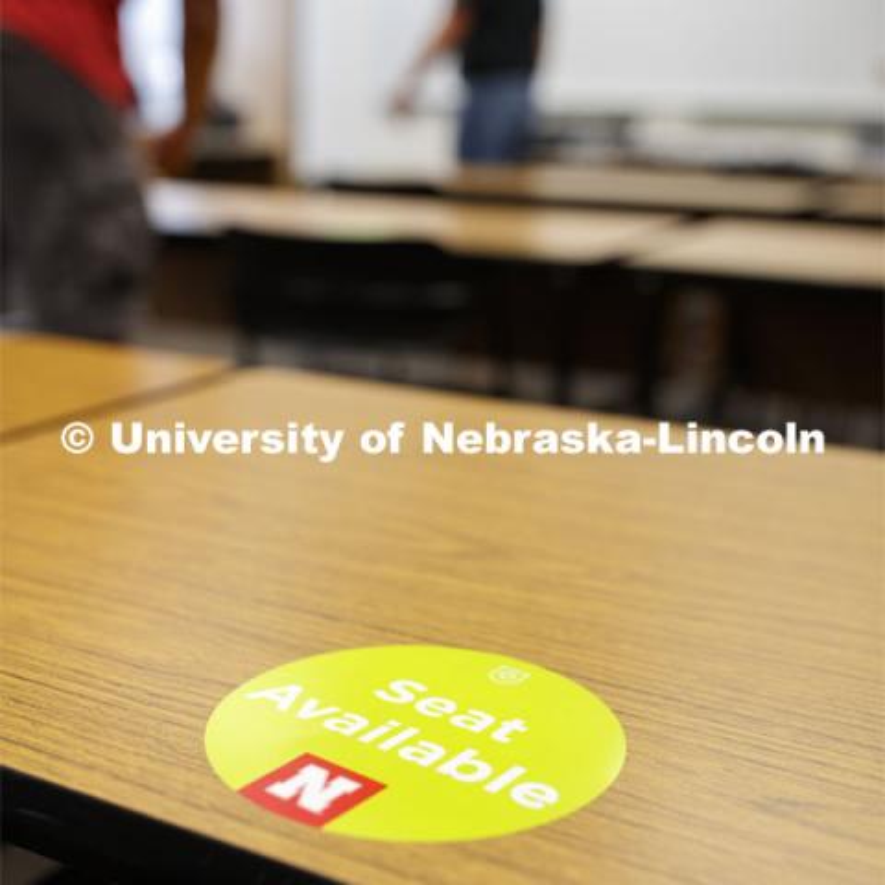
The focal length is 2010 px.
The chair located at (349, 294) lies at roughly 3.8 meters from the camera.
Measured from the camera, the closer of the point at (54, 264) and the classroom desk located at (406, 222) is the point at (54, 264).
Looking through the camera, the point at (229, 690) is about 1.2 meters away.
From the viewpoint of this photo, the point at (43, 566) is 1.4 meters away.
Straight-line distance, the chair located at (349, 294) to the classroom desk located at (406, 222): 0.2 meters.
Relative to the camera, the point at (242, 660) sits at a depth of 1.2 meters.
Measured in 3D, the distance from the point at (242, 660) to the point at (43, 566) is 0.2 meters.
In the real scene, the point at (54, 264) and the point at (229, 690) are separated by 1.6 meters, point to point.
